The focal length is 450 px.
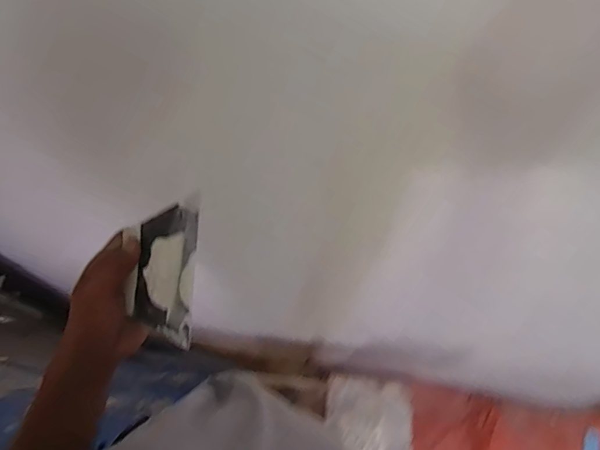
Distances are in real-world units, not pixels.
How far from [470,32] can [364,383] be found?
122.0 centimetres

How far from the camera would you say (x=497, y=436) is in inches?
79.40

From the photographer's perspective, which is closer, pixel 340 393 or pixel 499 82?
pixel 499 82

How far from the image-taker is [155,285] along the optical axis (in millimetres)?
415

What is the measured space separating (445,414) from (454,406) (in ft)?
0.188

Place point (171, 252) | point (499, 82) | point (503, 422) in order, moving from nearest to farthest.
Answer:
point (171, 252)
point (499, 82)
point (503, 422)

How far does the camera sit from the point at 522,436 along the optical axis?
78.78 inches

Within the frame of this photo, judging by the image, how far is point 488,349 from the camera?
154.1 cm

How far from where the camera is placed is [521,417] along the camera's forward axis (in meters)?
2.013

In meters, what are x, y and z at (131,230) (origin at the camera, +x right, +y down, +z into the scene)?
(-0.172, 0.006, 0.455)

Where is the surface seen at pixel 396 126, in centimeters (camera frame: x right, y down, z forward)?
(16.5, -16.9, 76.1)

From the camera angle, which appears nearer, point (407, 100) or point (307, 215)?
point (407, 100)

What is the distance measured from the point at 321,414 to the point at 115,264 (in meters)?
1.272

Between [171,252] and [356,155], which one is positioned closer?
[171,252]

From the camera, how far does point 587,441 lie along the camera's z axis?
1.919 m

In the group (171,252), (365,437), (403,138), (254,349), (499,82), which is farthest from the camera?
(254,349)

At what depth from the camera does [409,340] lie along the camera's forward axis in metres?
1.507

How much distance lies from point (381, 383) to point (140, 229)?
129.1 cm

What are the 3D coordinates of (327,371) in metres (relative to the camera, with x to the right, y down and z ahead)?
(0.098, 0.518, 1.576)

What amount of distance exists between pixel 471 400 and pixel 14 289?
1916 mm

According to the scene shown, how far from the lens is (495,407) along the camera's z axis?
2037 mm

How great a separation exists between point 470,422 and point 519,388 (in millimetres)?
444

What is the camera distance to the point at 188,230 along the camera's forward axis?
0.425 metres
